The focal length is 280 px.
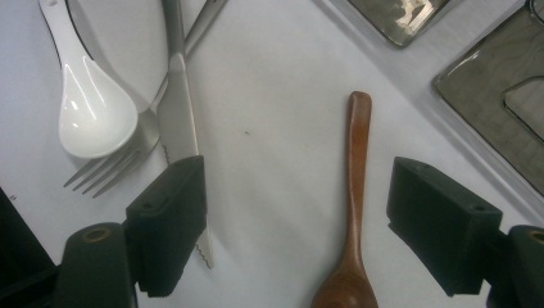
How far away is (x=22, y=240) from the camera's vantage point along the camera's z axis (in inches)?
5.90

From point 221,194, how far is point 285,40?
0.399ft

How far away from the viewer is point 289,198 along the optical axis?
0.575 feet

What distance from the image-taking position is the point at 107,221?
0.514 feet

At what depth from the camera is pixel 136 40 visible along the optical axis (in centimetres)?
19.0

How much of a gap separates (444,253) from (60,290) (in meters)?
0.09

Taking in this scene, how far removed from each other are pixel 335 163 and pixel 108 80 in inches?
5.96

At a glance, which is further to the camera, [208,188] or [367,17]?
[367,17]

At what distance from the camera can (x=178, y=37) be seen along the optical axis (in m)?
0.19

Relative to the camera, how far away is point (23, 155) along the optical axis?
161 millimetres

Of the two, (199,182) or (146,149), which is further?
(146,149)

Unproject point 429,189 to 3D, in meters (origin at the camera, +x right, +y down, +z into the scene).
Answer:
(0.044, 0.010, 0.078)

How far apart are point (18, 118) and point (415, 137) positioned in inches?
10.10

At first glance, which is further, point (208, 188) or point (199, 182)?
point (208, 188)

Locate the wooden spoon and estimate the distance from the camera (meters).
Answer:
[354,193], 0.173 meters

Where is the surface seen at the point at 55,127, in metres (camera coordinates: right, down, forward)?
(-0.131, -0.016, 0.168)

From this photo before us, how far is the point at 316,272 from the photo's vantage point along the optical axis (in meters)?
0.17

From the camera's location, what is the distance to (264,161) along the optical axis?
180 mm
